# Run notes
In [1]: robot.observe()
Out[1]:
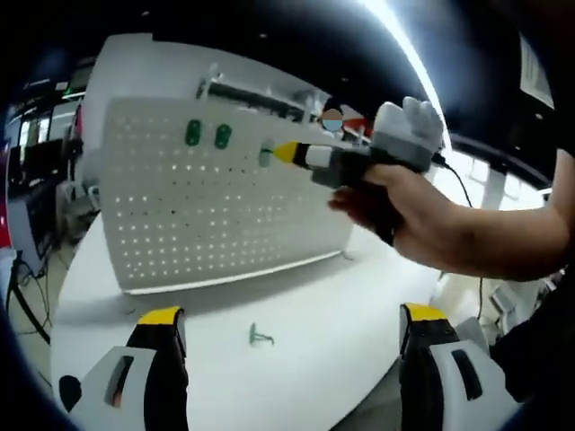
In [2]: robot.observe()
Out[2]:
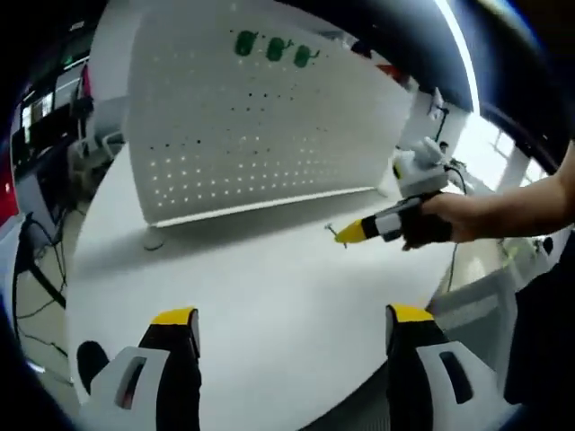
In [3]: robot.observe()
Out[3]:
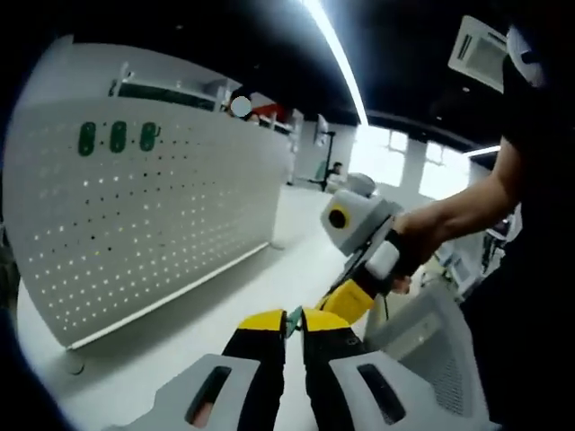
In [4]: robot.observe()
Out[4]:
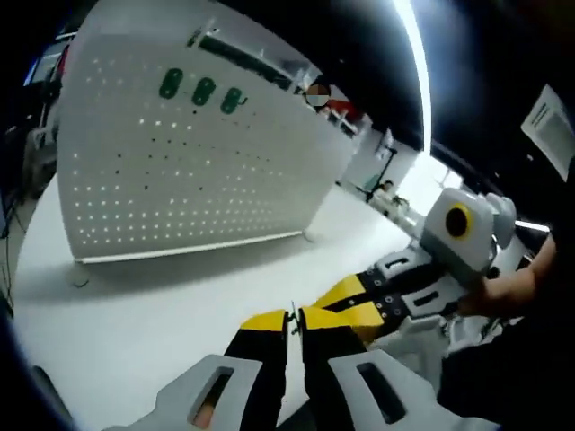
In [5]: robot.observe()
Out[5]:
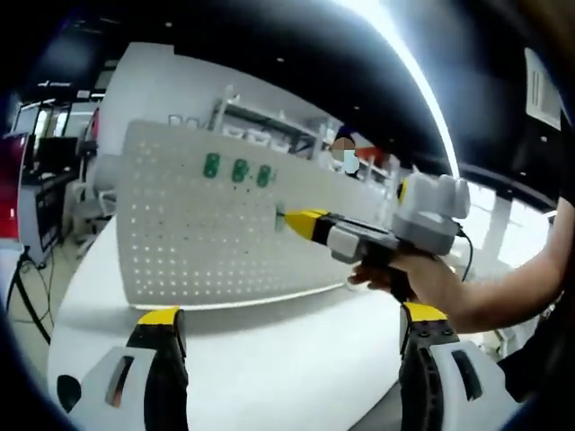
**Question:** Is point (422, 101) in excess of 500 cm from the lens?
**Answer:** no

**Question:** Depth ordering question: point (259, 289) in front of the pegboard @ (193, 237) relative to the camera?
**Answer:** no

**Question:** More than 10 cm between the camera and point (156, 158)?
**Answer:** yes

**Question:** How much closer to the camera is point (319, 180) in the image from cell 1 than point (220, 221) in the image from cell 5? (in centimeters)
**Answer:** 14.0 cm

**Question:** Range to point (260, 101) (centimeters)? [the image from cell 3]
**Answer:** 370.4 cm

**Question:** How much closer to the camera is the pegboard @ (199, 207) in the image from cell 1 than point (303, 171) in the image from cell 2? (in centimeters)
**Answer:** 10.0 cm

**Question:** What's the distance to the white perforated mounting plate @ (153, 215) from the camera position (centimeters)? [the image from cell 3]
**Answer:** 25.8 cm

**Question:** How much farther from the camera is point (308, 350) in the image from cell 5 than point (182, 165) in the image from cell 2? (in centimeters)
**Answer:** 7.4 cm

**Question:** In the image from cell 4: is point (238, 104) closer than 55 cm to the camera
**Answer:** yes

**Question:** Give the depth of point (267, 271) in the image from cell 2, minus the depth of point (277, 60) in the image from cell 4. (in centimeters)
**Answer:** -203.2 cm

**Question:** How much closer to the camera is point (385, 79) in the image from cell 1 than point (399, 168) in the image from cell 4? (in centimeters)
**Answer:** 233.4 cm

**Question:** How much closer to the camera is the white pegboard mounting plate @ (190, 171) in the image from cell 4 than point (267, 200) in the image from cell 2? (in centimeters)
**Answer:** 13.7 cm

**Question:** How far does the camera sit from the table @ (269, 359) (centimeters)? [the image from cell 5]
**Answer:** 29.5 cm

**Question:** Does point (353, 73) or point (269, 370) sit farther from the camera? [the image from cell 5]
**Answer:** point (353, 73)

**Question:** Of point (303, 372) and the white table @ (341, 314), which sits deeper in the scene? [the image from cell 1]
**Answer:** the white table @ (341, 314)

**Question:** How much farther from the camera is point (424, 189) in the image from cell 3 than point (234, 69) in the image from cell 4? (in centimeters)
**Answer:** 419.0 cm

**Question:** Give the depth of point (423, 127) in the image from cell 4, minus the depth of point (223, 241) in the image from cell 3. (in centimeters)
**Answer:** 291.5 cm

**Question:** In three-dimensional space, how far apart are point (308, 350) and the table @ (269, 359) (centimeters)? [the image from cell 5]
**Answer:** 9.0 cm

